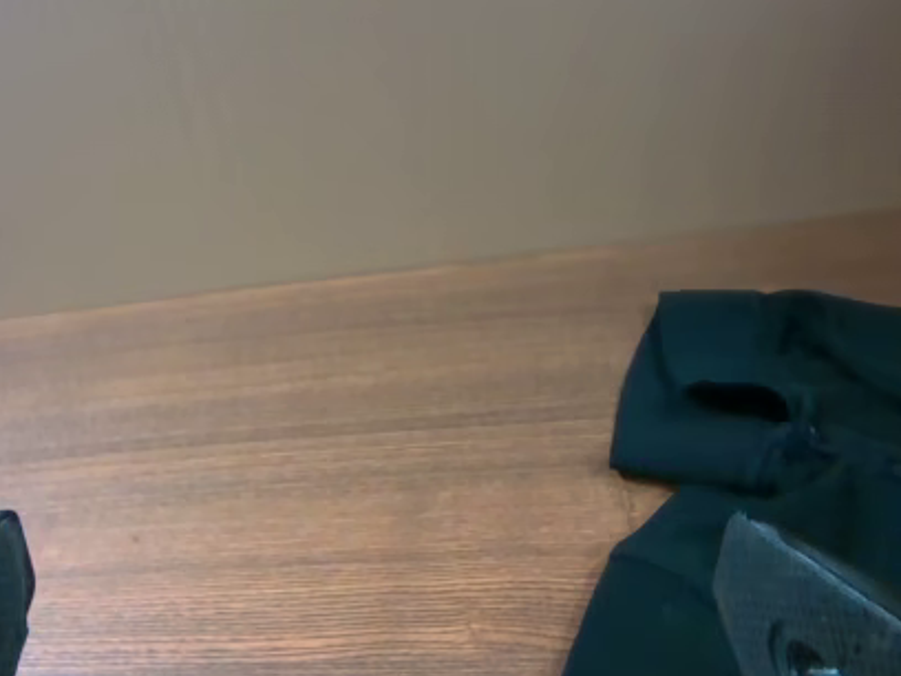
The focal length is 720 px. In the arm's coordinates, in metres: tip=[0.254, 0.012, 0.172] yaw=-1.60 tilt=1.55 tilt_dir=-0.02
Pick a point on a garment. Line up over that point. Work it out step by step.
Garment: pixel (846, 418)
Going straight down, the gripper lands: below the picture
Gap right in the picture ≈ 0.206 m
Gap up in the picture ≈ 0.231 m
Picture right, in the arm's axes = (cos(yaw), sin(yaw)) = (cos(-1.60), sin(-1.60)) = (-0.029, -1.000)
Picture up, in the arm's axes = (-sin(yaw), cos(yaw)) = (1.000, -0.029)
Move = gap right × picture right + gap up × picture up = 0.206 × (-0.029, -1.000) + 0.231 × (1.000, -0.029) = (0.225, -0.213) m
New position = tip + move = (0.254, 0.012) + (0.225, -0.213) = (0.479, -0.201) m
Length of the move = √(0.225² + (-0.213)²) = 0.310 m
Already lined up (within 0.02 m)? 0.310 ≥ 0.02, so no
